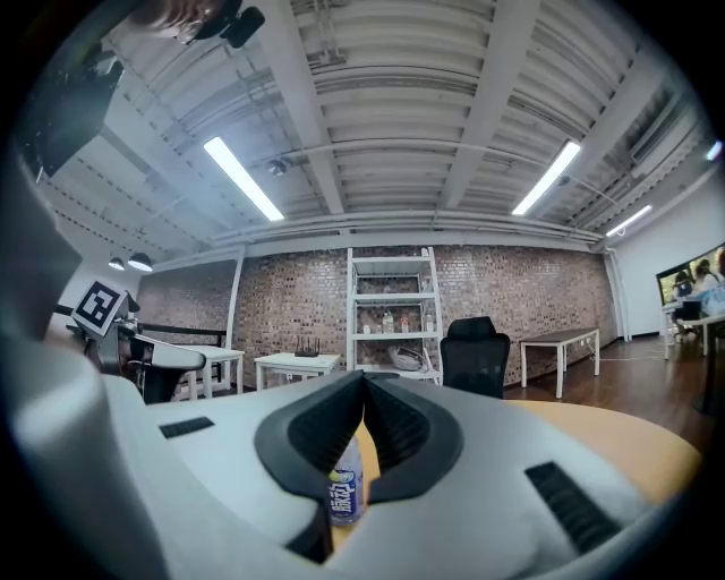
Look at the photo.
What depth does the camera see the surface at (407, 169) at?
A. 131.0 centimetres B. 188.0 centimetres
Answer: B. 188.0 centimetres
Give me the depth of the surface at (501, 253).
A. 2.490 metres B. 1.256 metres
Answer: A. 2.490 metres
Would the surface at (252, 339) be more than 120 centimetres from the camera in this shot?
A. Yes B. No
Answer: A. Yes
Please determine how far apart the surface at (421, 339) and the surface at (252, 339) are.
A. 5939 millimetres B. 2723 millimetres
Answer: B. 2723 millimetres
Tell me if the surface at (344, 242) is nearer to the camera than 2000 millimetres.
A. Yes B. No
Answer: B. No
